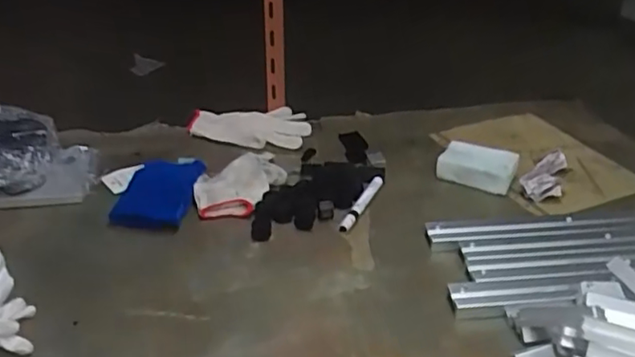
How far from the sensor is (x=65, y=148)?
3.263ft

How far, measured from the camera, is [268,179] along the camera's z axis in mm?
952

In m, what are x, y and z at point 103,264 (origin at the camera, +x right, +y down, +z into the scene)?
(-0.274, 0.110, 0.780)

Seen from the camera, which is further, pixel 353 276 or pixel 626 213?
pixel 626 213

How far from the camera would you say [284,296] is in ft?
2.428

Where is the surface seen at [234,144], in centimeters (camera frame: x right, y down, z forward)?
(-14.7, -6.2, 108.2)

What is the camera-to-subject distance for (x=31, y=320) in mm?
683

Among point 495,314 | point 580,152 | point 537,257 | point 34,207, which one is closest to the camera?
point 495,314

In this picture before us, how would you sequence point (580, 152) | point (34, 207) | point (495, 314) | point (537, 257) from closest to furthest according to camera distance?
point (495, 314) < point (537, 257) < point (34, 207) < point (580, 152)

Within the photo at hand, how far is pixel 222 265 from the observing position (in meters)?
0.790

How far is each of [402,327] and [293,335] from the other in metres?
0.125

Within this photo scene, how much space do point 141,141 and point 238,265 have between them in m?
0.367

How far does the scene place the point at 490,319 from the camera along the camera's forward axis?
2.298 ft

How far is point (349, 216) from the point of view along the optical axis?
87.1 cm

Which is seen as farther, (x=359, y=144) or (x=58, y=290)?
(x=359, y=144)

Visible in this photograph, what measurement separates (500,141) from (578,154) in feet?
0.512

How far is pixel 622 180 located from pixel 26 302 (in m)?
0.872

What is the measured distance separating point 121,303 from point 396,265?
1.131 ft

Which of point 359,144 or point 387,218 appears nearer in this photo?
point 387,218

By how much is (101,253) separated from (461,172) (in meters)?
0.545

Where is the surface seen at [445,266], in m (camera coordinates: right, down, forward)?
(0.165, 0.114, 0.784)

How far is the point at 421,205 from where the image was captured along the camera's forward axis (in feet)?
2.987

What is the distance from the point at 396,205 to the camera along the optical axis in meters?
0.916
